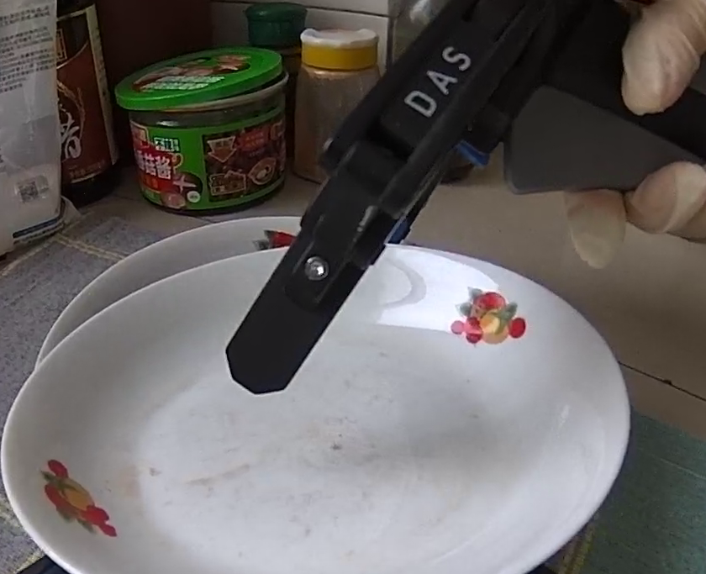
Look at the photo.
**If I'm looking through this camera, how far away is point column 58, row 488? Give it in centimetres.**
Close to 13.1 centimetres.

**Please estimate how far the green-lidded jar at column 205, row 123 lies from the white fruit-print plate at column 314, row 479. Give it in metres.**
~0.237 metres

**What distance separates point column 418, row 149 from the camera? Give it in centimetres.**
Approximately 11.7 centimetres.

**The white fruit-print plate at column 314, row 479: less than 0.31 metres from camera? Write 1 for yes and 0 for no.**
1

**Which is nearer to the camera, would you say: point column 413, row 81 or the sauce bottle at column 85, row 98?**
The closer one is point column 413, row 81.

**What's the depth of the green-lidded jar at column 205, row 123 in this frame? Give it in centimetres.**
Approximately 33.3 centimetres.

